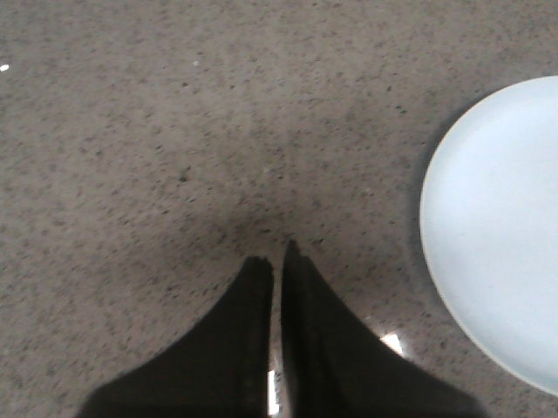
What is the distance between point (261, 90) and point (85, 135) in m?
0.12

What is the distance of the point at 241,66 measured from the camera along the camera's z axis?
283 mm

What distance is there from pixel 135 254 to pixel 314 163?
0.12 meters

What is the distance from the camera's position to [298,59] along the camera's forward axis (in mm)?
282

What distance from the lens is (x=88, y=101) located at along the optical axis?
28.3 centimetres

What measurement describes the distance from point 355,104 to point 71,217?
192mm

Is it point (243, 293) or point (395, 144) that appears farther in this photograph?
point (395, 144)

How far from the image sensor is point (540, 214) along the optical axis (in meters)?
0.25

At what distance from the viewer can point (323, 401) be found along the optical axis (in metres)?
0.07

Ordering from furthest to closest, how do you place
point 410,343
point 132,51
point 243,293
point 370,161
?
1. point 132,51
2. point 370,161
3. point 410,343
4. point 243,293

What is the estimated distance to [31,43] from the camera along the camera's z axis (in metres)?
0.29

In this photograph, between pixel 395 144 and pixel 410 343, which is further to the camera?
pixel 395 144

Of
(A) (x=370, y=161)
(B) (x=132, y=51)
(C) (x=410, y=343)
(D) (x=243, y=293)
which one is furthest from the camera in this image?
(B) (x=132, y=51)

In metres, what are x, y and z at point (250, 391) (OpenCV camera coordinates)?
(-0.004, 0.028, 0.060)

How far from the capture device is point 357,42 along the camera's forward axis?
283mm

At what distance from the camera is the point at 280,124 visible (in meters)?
0.27

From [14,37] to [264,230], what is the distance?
0.716 ft

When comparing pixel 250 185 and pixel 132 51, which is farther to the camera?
pixel 132 51

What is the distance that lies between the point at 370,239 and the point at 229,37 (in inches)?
6.35

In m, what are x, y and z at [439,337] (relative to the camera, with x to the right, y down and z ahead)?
(0.091, 0.084, 0.244)

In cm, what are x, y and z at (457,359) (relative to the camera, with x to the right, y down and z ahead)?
(9.9, 9.5, 24.1)

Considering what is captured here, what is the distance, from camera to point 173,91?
0.28m

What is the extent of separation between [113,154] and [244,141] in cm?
8.4
